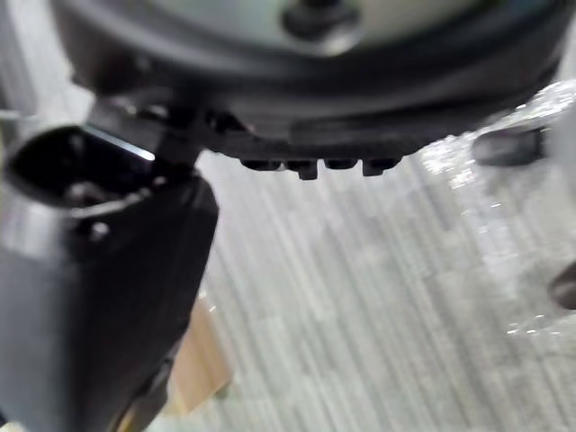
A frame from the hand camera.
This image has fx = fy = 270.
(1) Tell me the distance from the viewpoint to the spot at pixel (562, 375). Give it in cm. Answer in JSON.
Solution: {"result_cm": 58.0}
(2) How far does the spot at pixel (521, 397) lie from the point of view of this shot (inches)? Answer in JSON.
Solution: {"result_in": 24.7}
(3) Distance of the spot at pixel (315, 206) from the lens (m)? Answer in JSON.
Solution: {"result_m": 0.800}
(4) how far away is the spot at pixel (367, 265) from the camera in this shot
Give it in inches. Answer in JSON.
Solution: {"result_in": 29.7}
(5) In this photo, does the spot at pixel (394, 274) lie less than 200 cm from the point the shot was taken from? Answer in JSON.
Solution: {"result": true}
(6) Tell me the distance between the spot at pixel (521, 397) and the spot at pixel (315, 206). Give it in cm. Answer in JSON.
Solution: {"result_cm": 67.4}
